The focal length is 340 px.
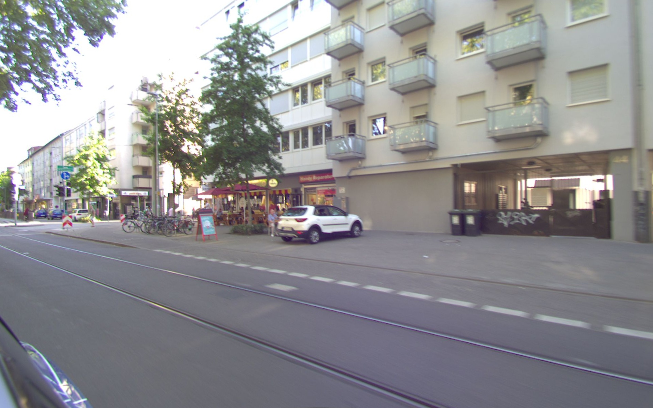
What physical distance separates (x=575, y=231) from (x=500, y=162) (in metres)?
3.75

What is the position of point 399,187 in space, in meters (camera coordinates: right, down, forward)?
(3.85, -0.74, 16.68)

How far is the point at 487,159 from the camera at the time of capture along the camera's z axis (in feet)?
45.1

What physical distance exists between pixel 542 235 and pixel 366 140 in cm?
875

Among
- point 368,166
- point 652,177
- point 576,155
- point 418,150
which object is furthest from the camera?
point 368,166

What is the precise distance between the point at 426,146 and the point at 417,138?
0.48 meters

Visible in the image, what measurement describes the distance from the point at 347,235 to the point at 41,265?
403 inches

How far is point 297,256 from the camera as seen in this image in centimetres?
1038

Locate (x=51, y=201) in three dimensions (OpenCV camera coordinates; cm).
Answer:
(-5632, -29, 7092)

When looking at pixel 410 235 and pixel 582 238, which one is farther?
pixel 410 235

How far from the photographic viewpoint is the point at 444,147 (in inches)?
588

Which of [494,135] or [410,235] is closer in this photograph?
[494,135]

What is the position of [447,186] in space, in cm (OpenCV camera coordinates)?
(561, -73, 1510)

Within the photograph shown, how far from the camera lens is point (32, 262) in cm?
984

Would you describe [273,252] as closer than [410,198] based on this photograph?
Yes

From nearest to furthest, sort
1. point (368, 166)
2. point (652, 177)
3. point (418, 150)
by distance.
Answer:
point (652, 177)
point (418, 150)
point (368, 166)

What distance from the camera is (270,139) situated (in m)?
17.0

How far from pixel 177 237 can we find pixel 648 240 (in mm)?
18660

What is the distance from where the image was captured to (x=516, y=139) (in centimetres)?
1305

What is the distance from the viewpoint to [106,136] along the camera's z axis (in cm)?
4642

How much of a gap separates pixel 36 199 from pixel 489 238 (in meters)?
94.4

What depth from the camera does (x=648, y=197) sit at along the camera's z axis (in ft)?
35.2

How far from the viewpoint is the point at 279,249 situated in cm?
1195
